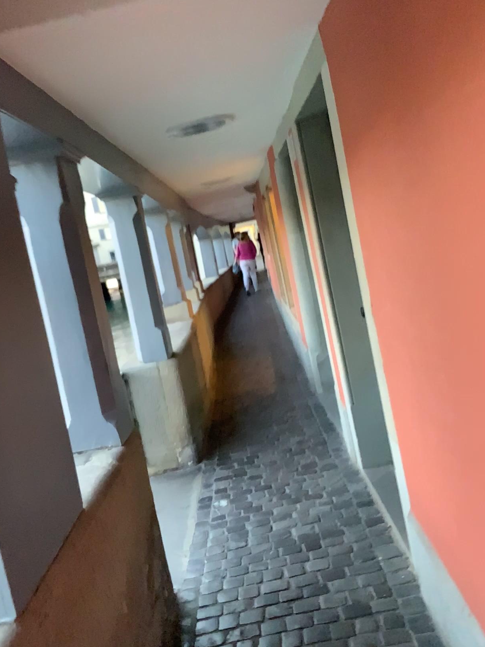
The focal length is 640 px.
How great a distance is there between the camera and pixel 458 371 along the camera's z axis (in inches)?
54.0

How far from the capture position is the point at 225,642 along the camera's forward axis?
2.32 metres

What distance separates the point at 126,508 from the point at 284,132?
2.53 meters

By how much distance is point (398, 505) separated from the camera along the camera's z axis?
305cm

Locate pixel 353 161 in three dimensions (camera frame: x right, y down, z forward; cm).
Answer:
(34, -49, 195)

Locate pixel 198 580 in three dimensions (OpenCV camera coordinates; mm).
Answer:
(-193, 1120, 2801)

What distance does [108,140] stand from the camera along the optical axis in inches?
125

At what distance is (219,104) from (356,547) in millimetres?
2075

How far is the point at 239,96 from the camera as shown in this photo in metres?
2.84

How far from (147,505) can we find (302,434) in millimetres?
1910

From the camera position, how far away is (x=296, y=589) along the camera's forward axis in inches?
101

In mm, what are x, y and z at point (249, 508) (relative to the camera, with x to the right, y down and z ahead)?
(35, 1001, 3474)

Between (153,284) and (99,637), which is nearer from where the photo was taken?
(99,637)

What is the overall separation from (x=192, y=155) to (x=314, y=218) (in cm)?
121

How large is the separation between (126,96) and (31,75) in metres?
0.54

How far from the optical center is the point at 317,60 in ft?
7.60

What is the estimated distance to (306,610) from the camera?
2415 mm

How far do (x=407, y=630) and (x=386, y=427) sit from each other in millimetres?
1242

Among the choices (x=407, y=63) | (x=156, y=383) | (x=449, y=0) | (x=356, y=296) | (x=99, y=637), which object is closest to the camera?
(x=449, y=0)

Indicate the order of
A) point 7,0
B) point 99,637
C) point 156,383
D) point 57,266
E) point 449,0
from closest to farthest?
point 449,0, point 7,0, point 99,637, point 57,266, point 156,383

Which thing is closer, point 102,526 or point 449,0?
point 449,0

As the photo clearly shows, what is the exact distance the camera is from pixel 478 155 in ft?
3.31

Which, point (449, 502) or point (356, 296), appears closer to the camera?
point (449, 502)
